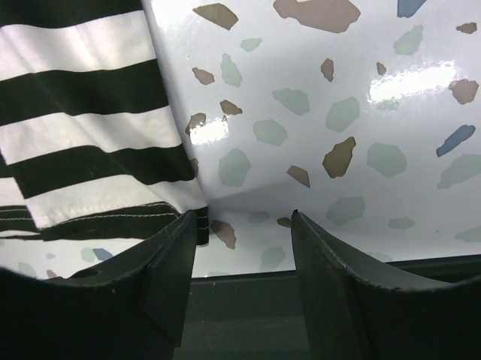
| forward reach from the jaw tips to the hem at pixel x=113, y=214 | 1 cm |
| the hem at pixel x=113, y=214 offset from gripper (L/R) | left 7 cm |
